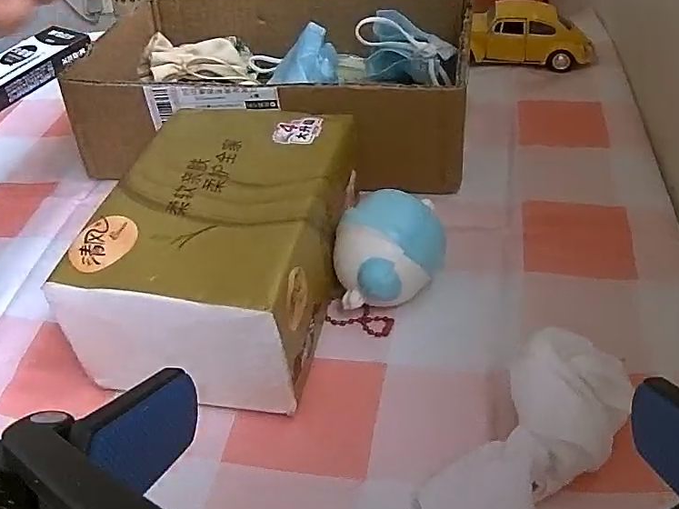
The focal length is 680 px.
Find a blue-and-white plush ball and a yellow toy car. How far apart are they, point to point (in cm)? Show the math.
Blue-and-white plush ball: pixel (391, 245), depth ≈ 27.3 cm
Yellow toy car: pixel (532, 36), depth ≈ 47.2 cm
Gap across the image ≈ 17.1 cm
Depth gap = 47.2 − 27.3 = 19.9 cm
Distance = √(gap across the image² + depth gap²) = √(17.1² + 19.9²) = 26.2 cm
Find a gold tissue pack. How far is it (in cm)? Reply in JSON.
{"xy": [223, 236], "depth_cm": 24.1}
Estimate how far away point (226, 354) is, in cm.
22.9
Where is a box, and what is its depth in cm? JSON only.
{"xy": [268, 118], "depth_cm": 30.9}
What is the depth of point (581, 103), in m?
0.437
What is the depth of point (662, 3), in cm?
38.8
